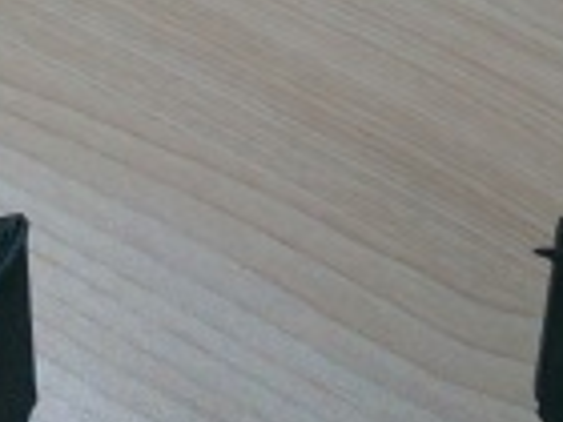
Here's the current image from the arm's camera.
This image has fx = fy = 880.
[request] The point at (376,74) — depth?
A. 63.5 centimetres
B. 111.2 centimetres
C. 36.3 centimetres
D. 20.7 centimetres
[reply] D
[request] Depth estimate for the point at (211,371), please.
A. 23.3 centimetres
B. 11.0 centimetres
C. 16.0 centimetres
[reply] C
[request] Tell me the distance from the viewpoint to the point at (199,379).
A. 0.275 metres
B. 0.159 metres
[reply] B
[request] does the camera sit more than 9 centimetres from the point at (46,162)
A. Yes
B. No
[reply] A
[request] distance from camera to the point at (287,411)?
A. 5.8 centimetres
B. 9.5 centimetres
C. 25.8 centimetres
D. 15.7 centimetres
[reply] D
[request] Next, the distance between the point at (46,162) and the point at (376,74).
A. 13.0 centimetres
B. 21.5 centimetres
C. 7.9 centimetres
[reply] C
